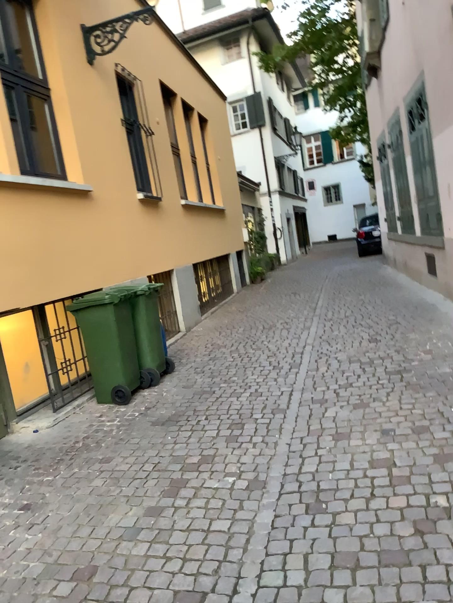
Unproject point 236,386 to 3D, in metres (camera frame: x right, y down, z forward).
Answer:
(0.10, 0.85, 4.67)

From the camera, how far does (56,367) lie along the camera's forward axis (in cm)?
453

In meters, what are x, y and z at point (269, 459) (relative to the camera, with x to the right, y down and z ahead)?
(0.27, 1.02, 3.12)

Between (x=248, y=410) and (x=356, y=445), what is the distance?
44.6 inches

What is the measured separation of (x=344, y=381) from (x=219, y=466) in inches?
64.7

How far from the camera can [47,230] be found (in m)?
4.48

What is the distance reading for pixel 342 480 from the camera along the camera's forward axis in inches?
107

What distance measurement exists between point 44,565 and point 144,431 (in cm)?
154

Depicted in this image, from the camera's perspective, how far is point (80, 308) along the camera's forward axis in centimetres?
462

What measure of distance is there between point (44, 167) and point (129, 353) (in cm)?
189

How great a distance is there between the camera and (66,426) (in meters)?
4.11

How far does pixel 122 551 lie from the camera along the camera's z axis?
7.79ft

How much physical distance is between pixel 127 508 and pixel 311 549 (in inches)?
41.6

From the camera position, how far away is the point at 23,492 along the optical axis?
3.06m

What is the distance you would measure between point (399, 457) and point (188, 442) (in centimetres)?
142

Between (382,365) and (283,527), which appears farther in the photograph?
(382,365)

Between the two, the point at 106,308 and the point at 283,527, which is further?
the point at 106,308

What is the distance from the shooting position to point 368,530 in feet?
7.39

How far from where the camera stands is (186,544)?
7.81 feet

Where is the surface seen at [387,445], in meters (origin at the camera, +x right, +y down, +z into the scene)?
(0.97, 0.90, 3.01)
